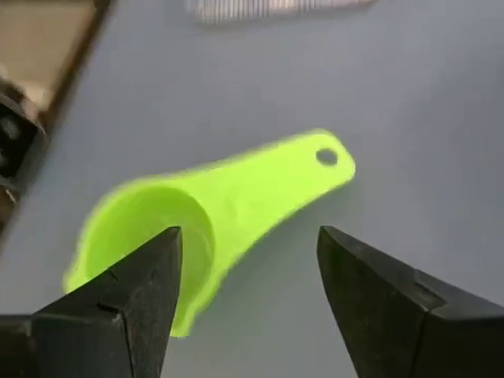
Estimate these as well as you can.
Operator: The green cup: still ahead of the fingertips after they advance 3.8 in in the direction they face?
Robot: no
